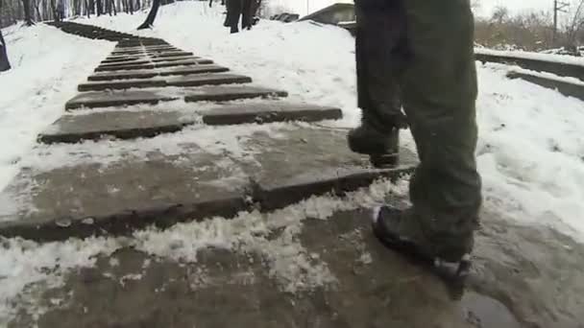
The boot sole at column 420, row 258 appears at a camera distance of 1.57 metres.
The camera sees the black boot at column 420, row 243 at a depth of 1.55 metres.
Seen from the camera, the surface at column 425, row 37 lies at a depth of 1.43 metres.
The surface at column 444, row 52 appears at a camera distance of 1.43 metres.
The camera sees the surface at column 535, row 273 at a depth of 1.55 metres.
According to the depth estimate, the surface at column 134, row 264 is 1.57 metres from the camera.
